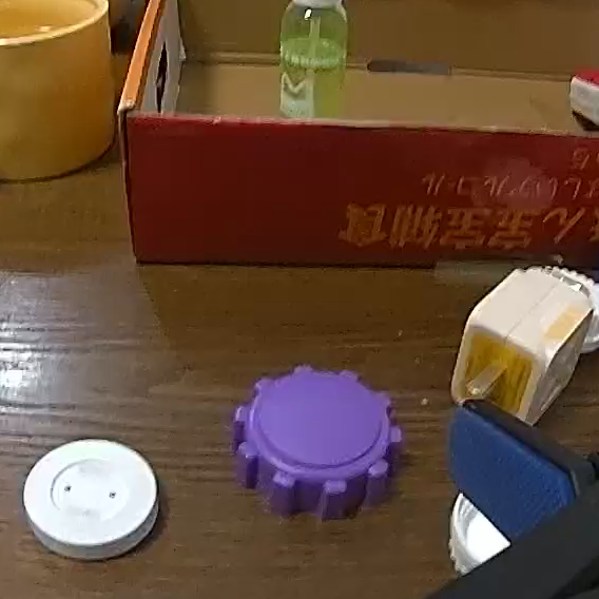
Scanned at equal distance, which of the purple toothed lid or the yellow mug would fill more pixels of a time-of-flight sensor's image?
the yellow mug
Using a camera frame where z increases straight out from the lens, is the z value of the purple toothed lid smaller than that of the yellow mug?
yes
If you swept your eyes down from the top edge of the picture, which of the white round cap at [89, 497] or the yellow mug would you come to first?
the yellow mug
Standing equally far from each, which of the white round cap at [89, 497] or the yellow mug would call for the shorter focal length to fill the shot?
the yellow mug
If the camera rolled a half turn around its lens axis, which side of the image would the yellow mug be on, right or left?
right
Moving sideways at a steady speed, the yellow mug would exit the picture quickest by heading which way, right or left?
left
